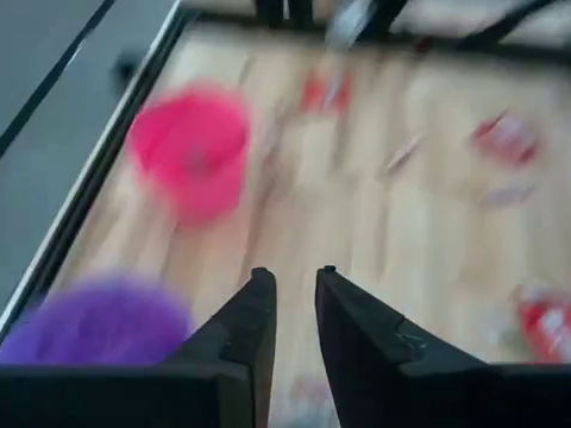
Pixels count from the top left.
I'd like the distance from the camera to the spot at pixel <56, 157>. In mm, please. 1629
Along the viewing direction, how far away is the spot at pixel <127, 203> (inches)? 20.7
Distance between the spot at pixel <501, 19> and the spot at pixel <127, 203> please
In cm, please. 64.6
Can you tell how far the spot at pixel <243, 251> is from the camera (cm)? 49.5
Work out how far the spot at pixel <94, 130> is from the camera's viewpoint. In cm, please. 171.3
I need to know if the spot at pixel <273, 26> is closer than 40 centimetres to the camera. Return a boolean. false
